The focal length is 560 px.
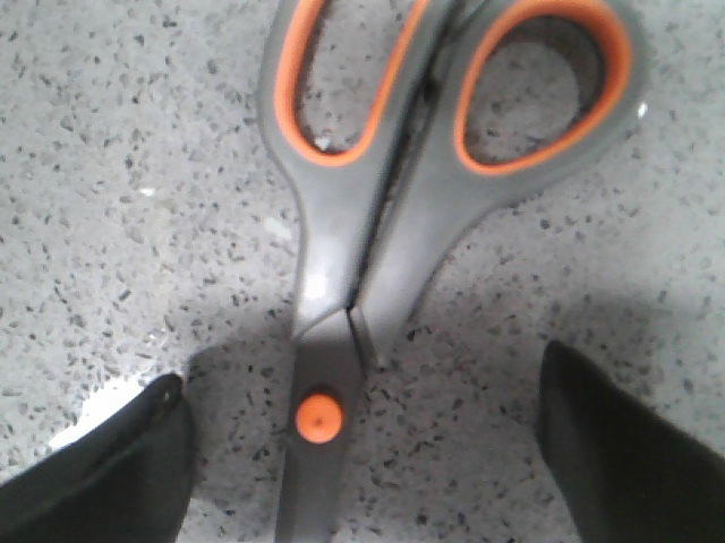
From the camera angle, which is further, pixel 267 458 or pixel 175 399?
pixel 267 458

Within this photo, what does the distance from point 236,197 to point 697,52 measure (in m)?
0.11

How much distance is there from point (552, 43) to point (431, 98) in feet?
0.10

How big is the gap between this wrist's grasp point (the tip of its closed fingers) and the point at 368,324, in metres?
0.02

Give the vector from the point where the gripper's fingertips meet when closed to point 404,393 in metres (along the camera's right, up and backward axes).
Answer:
(0.008, 0.001, -0.013)

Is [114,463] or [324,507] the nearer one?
[114,463]

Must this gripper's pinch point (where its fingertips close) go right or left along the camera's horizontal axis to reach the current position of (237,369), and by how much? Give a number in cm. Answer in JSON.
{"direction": "left", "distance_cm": 3.1}

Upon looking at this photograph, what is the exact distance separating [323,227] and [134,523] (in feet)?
0.21

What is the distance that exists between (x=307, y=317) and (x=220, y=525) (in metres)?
0.05

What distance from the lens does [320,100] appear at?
0.13 metres

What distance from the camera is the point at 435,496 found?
0.424 feet

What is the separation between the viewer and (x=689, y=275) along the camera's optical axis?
12.9 cm

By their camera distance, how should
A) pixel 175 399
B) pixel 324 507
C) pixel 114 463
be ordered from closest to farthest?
1. pixel 114 463
2. pixel 175 399
3. pixel 324 507

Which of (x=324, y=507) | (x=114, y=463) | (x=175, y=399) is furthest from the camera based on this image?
(x=324, y=507)

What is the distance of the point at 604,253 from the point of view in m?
0.13

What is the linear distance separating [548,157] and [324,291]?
0.183 ft

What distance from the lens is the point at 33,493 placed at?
7.3 cm

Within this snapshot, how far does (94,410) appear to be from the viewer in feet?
0.42

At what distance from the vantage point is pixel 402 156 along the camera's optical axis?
0.407 feet

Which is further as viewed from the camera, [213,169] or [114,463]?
[213,169]

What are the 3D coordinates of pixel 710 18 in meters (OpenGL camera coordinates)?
(0.081, 0.055, -0.129)

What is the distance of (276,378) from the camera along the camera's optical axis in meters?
0.13

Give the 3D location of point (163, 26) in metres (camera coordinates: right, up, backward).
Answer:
(-0.045, 0.053, -0.129)

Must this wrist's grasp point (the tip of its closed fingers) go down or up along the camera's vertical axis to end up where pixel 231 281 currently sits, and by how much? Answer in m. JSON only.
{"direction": "up", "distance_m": 0.027}

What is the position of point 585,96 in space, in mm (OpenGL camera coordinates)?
(51, 37, -127)

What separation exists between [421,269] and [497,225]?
22 millimetres

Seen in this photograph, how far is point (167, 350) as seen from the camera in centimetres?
12.9
